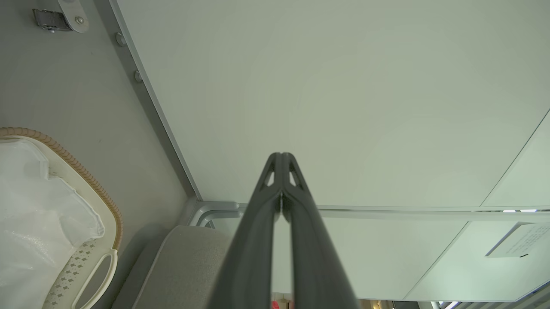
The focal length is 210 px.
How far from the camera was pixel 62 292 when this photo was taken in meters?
0.336

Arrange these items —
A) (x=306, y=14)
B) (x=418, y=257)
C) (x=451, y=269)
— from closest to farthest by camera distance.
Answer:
1. (x=306, y=14)
2. (x=418, y=257)
3. (x=451, y=269)

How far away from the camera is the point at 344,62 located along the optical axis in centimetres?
50.9

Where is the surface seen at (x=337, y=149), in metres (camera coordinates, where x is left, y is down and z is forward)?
(-0.198, 0.009, 0.672)

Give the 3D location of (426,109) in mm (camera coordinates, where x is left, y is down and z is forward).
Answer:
(-404, -100, 555)

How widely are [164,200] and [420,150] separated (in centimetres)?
88.4

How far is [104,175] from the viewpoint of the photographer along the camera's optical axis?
52.6 centimetres

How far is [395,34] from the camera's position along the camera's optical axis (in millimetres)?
458

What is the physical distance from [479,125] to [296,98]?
0.518 metres

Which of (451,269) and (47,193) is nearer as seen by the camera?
(47,193)

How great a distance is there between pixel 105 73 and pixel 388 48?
0.709m

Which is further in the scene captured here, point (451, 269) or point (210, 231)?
point (451, 269)

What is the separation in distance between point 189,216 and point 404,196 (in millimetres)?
874

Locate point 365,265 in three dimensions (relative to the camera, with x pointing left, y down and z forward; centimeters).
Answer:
(-47.7, 62.8, 109.0)

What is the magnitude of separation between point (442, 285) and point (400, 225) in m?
0.836

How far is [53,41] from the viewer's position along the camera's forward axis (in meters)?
0.404

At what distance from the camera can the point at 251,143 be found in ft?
2.261

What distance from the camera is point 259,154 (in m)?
0.713

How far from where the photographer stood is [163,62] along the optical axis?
1.808 feet

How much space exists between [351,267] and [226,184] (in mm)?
828

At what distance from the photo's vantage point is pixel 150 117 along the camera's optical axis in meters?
0.701

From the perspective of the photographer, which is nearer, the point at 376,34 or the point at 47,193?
the point at 47,193

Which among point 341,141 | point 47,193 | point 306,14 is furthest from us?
point 341,141
